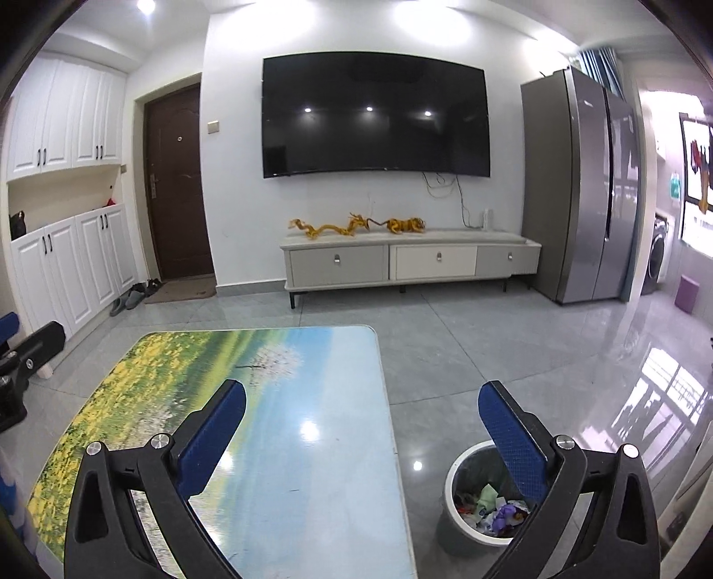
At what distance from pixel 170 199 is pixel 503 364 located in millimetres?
2996

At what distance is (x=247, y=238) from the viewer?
1768 mm

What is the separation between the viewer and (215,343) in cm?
51.5

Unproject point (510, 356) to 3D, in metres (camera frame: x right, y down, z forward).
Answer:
(0.711, 0.255, 1.161)

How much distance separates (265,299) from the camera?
1.83 metres

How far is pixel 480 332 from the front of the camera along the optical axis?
137.4cm

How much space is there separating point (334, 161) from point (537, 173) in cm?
150.6

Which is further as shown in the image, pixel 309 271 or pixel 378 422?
pixel 309 271

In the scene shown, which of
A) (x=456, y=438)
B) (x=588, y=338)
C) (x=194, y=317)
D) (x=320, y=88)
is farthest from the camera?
(x=194, y=317)

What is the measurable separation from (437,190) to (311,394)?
1.76 meters

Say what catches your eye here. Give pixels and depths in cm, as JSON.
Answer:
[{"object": "wall TV", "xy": [374, 116], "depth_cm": 145.3}, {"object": "TV console", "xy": [401, 258], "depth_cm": 165.5}, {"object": "round grey bin", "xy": [459, 526], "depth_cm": 32.4}, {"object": "table", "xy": [312, 446], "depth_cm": 30.4}, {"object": "fridge", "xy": [584, 187], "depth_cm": 121.9}, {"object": "dark door", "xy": [176, 187], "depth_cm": 203.6}]

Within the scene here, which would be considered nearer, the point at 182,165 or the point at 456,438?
the point at 456,438

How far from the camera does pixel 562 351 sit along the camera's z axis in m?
1.15

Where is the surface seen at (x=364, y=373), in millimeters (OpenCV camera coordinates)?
(4, 112, 428)

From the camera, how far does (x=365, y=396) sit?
0.38 m

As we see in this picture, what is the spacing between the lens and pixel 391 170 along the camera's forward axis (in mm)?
1675

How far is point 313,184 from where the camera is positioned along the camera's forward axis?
166.1 centimetres

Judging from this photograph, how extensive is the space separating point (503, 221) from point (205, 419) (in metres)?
2.28
